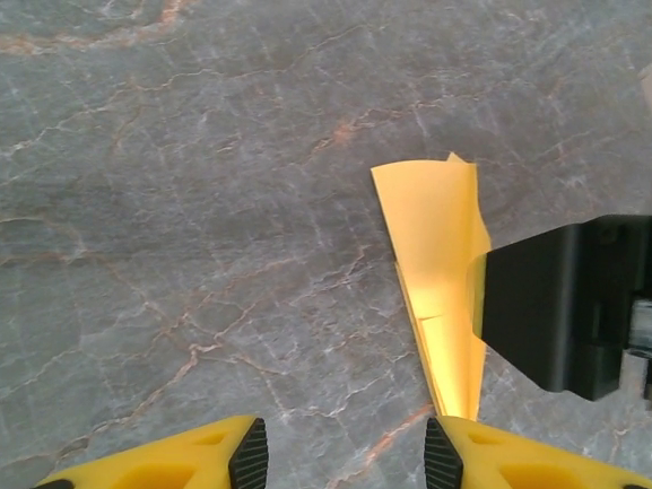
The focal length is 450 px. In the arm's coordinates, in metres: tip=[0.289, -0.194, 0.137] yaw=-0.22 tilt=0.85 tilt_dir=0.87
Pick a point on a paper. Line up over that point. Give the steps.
Paper: at (436, 249)
Going straight down, the gripper lands at: (221, 416)
Offset right in the image ≈ 0.124 m
Offset up in the image ≈ 0.095 m
Image right, in the arm's axes = (cos(yaw), sin(yaw)) = (cos(-0.22), sin(-0.22)) = (0.976, -0.218)
Image up, in the arm's axes = (-sin(yaw), cos(yaw)) = (0.218, 0.976)
Move = offset right × image right + offset up × image up = 0.124 × (0.976, -0.218) + 0.095 × (0.218, 0.976) = (0.142, 0.066) m
New position = tip + move = (0.289, -0.194) + (0.142, 0.066) = (0.431, -0.128) m
Distance to move = √(0.142² + 0.066²) = 0.157 m
Lined up before the move (within 0.02 m)? 0.157 ≥ 0.02, so no
